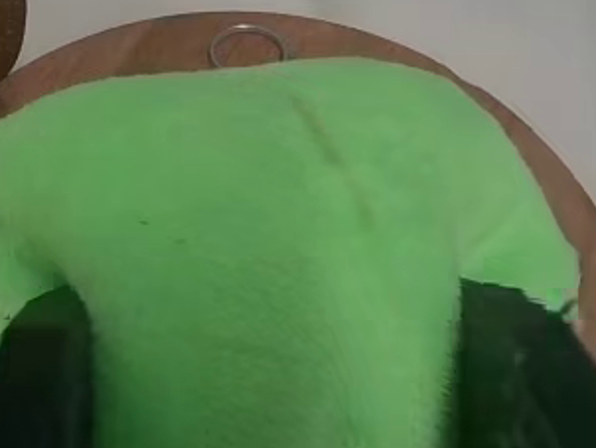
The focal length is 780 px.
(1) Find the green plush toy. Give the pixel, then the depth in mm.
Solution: 259,324, 75 mm
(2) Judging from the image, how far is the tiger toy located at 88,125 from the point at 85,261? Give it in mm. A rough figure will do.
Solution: Not in view
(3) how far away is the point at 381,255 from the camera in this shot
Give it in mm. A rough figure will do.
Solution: 82 mm
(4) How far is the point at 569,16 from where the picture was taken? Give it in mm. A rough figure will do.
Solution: 196 mm
